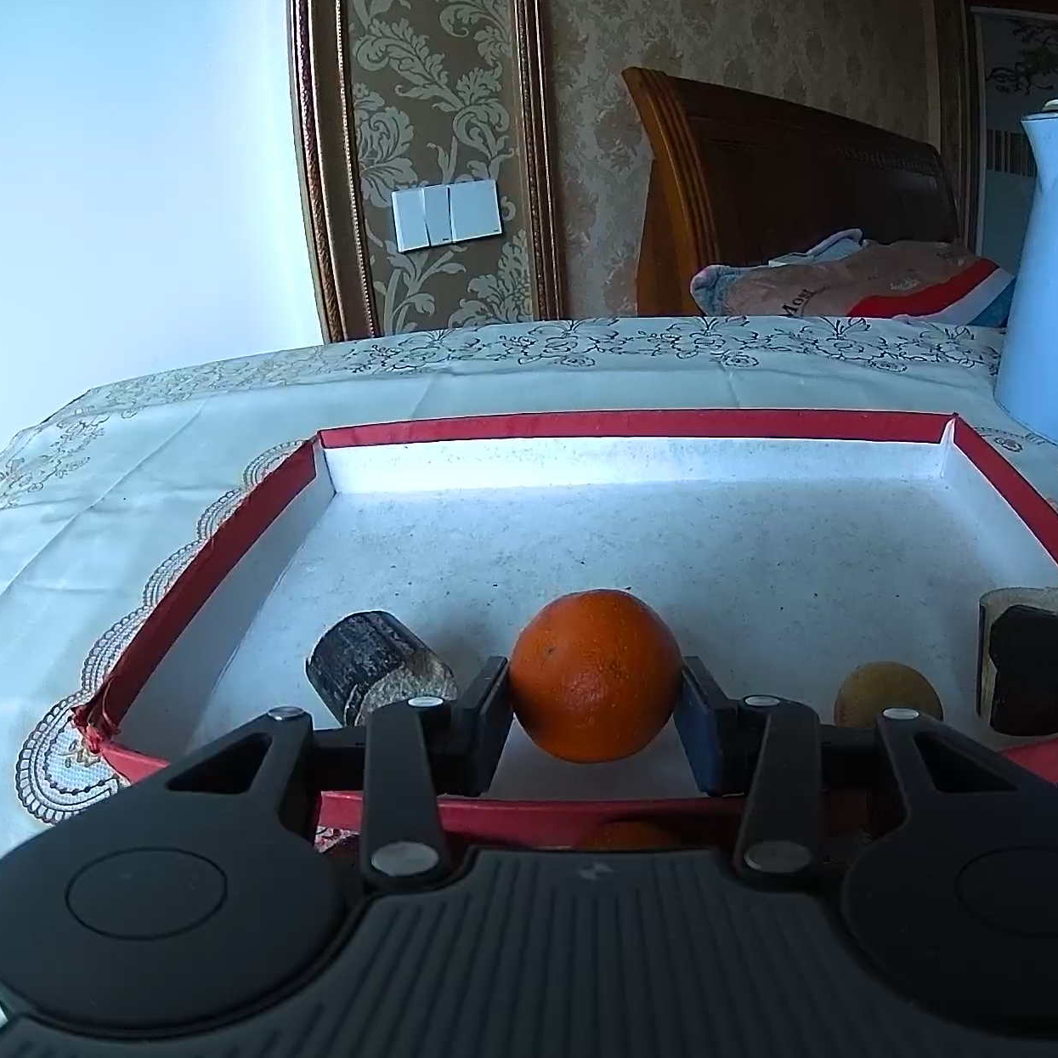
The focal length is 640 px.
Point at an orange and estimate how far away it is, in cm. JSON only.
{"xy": [597, 677], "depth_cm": 12.9}
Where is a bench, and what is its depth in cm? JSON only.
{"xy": [516, 364], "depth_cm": 46.7}
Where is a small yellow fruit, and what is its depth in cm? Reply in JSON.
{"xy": [885, 691], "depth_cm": 15.1}
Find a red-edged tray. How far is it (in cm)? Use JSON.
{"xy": [634, 463], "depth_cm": 29.0}
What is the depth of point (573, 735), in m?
0.129
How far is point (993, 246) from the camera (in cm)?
272.4
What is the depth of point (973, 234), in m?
2.625
